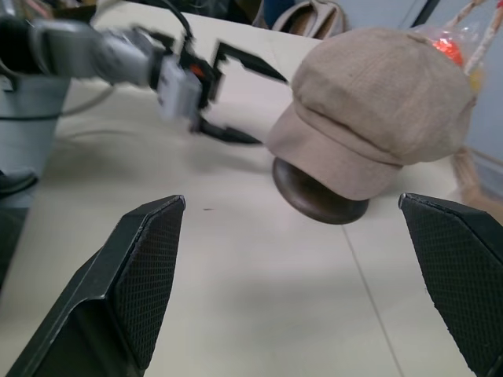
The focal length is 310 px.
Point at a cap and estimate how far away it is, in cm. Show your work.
Pixel: (377, 102)
Edge pixels: (329, 188), (422, 36)
Apparent size = sqrt((422 - 329)**2 + (188 - 36)**2) = 178 px
Actual size ~ 18.2 cm
Depth = focal length * actual size / apparent size = 310 * 18.2 / 178 = 31.7 cm
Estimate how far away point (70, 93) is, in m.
0.454
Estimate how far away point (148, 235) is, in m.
0.072
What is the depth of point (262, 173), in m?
0.470
